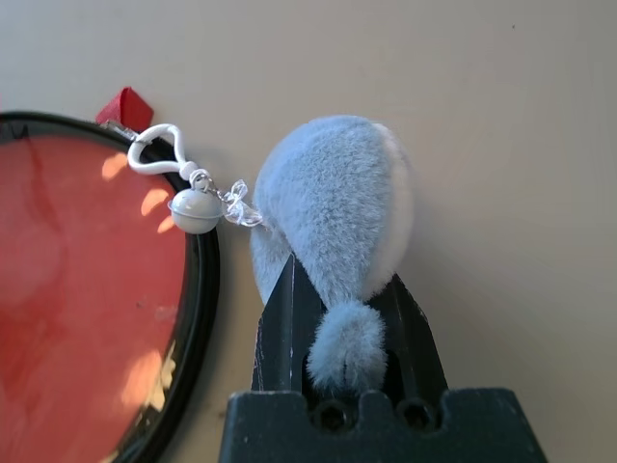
Work out how far the spot at pixel [330, 293] is from the camera's viewpoint.
Approx. 3.6 inches

whats closer to the camera the spot at pixel [221, 46] or the spot at pixel [98, 210]
The spot at pixel [98, 210]

Next, the distance between the spot at pixel [221, 46] and the spot at pixel [516, 123].
Approx. 6.7 inches

What's the distance from my viewpoint to the spot at pixel [516, 123]?
Approx. 7.8 inches

At what distance from the camera does the spot at pixel [64, 344] appear?
Approx. 6.5 inches

Which of the spot at pixel [563, 171] and the spot at pixel [175, 362] is the camera farther from?
The spot at pixel [563, 171]

How far off is the spot at pixel [64, 344] from the spot at pixel [330, 293]?
Approx. 5.4 inches

Give an estimate of the distance between the spot at pixel [563, 171] and the spot at pixel [175, 362].
Approx. 8.1 inches

